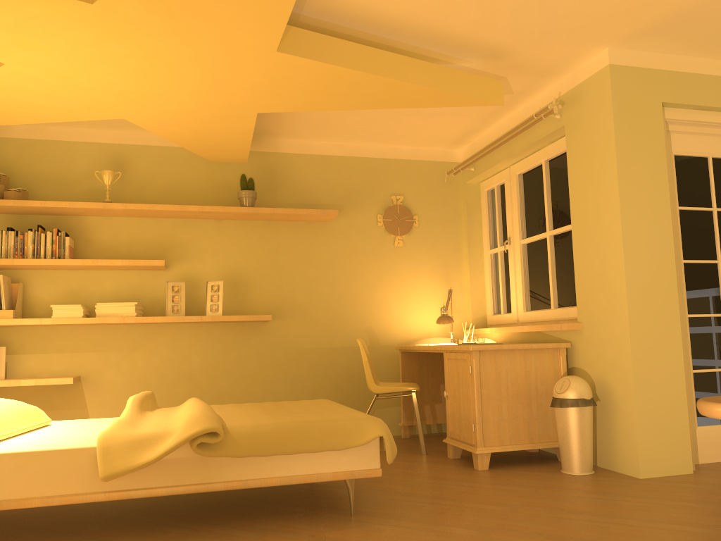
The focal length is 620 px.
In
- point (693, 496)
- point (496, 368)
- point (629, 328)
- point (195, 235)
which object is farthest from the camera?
point (195, 235)

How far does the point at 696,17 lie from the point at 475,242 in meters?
2.49

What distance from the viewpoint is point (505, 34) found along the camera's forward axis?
11.2ft

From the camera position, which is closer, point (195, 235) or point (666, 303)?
point (666, 303)

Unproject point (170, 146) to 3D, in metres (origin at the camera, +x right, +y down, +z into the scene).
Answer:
(-1.47, -0.96, 4.82)

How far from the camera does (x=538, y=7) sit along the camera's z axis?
3128 millimetres

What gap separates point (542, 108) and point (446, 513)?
2.77 meters

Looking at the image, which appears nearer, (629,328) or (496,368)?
(629,328)

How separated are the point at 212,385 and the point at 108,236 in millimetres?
1355

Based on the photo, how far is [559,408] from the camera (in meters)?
3.52

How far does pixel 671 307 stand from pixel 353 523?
2.14m

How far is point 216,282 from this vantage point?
4.62 meters

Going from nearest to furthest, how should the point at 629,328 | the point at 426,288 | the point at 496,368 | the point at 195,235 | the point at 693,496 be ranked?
the point at 693,496 < the point at 629,328 < the point at 496,368 < the point at 195,235 < the point at 426,288

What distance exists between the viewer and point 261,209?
4.65 m

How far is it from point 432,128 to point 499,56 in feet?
4.13

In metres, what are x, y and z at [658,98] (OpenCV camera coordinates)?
(1.73, -1.00, 3.63)

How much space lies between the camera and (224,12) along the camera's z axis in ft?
8.61

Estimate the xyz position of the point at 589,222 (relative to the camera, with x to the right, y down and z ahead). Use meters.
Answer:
(1.37, -0.28, 3.73)

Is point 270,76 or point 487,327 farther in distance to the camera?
point 487,327

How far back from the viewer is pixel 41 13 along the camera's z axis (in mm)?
2596

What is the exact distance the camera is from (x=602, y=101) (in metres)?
3.62

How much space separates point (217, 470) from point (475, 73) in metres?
2.76

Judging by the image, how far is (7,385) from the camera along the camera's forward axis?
4.07 meters
